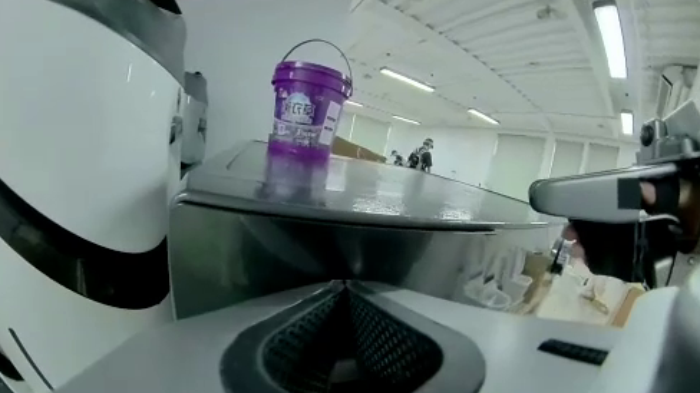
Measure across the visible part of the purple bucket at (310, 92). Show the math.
Real span ≈ 13.3 cm
Edge pixels: (275, 92), (343, 104)
Apparent span = √((343 - 275)² + (104 - 92)²) = 69 px
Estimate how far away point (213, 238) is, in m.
0.088
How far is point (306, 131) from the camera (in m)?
0.392
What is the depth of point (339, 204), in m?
0.126
